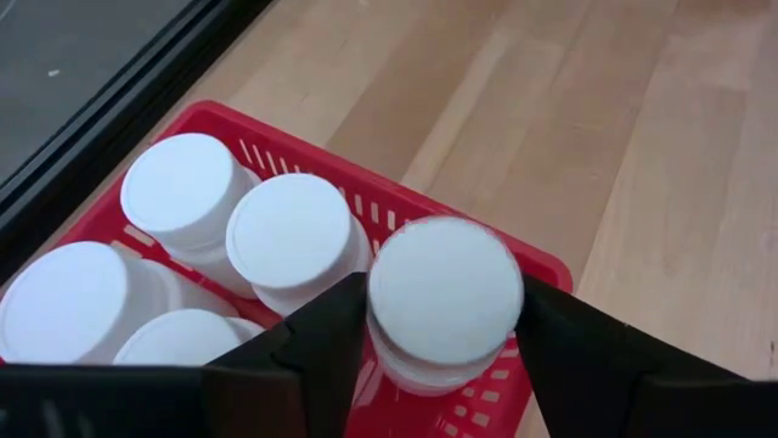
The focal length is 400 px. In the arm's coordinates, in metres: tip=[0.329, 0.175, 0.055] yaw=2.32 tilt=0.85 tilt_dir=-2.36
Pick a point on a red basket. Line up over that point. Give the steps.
Red basket: at (401, 208)
Where the gripper would land: (429, 292)
Error right in the image ≈ -0.008 m
Error up in the image ≈ 0.032 m
Image right, in the arm's axes = (cos(yaw), sin(yaw)) = (cos(2.32), sin(2.32)) = (-0.681, 0.732)
Image up, in the arm's axes = (-sin(yaw), cos(yaw)) = (-0.732, -0.681)
Move = error right × image right + error up × image up = -0.008 × (-0.681, 0.732) + 0.032 × (-0.732, -0.681) = (-0.018, -0.028) m
Goal = tip + move = (0.329, 0.175) + (-0.018, -0.028) = (0.311, 0.147) m
Length of the move = √((-0.018)² + (-0.028)²) = 0.033 m
Already lined up (within 0.02 m)? 0.033 ≥ 0.02, so no
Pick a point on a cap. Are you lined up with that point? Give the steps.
Cap: at (445, 290)
Where the gripper would land: (429, 292)
Error right in the image ≈ 0.002 m
Error up in the image ≈ -0.006 m
Image right, in the arm's axes = (cos(yaw), sin(yaw)) = (cos(2.32), sin(2.32)) = (-0.681, 0.732)
Image up, in the arm's axes = (-sin(yaw), cos(yaw)) = (-0.732, -0.681)
Move = error right × image right + error up × image up = 0.002 × (-0.681, 0.732) + (-0.006) × (-0.732, -0.681) = (0.003, 0.006) m
Goal = tip + move = (0.329, 0.175) + (0.003, 0.006) = (0.332, 0.181) m
Length of the move = √(0.003² + 0.006²) = 0.007 m
Lined up (within 0.02 m)? 0.007 < 0.02, so yes
